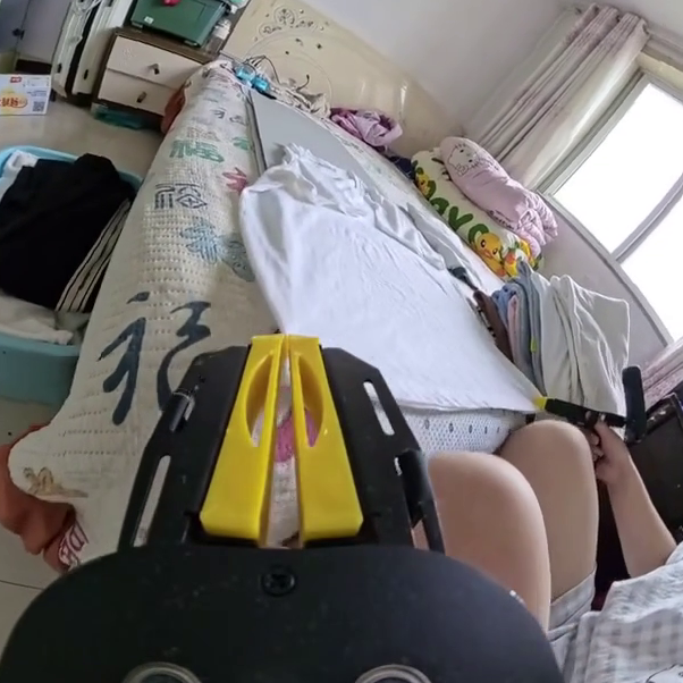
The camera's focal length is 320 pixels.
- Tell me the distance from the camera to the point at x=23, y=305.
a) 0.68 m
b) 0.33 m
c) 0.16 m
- b)
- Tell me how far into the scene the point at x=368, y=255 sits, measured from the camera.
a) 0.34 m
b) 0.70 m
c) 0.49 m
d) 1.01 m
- c)
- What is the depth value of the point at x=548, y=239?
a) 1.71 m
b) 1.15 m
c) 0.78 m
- a)
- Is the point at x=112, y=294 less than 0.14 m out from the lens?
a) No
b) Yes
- a)
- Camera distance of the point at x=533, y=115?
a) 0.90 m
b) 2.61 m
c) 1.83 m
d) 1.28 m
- c)
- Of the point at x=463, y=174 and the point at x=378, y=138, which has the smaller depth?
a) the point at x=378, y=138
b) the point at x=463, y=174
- b)
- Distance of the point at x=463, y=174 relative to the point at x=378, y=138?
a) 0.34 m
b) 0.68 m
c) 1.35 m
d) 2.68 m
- b)
